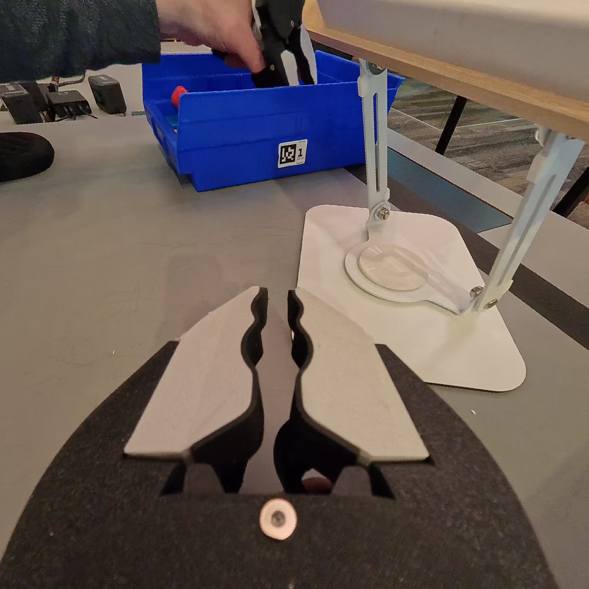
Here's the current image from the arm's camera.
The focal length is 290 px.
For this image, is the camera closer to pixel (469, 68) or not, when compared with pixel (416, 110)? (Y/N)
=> Y.
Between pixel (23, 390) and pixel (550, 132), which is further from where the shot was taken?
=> Pixel (23, 390).
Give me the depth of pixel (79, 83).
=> 86.1 cm.
